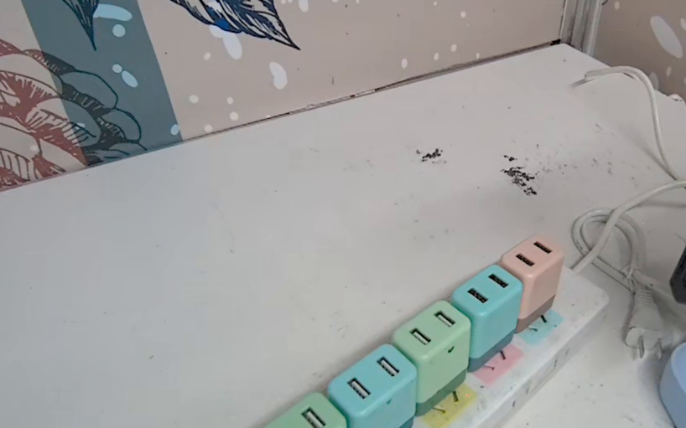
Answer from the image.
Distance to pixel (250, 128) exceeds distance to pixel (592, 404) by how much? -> The depth offset of pixel (250, 128) relative to pixel (592, 404) is 11.6 in.
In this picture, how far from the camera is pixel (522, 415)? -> Pixel (522, 415) is at a depth of 13.0 in.
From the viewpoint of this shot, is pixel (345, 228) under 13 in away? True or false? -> false
